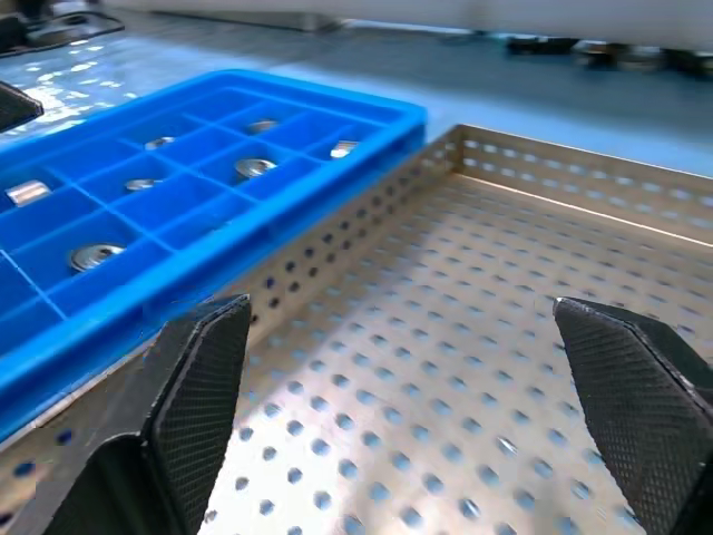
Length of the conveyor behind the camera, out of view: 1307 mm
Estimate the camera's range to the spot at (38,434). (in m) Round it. Its depth is about 0.14 metres.
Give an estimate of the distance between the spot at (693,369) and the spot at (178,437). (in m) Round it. ~0.08 metres
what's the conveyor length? The conveyor is 1307 mm long.
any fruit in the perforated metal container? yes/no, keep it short No, no fruit in it
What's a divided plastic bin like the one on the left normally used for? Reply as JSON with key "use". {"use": "sorting and storing small parts"}
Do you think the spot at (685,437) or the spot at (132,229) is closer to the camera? Should be the spot at (685,437).
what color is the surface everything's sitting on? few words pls Light blue, slightly shiny
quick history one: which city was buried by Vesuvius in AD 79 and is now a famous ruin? Pompeii was buried when Vesuvius erupted in AD 79.
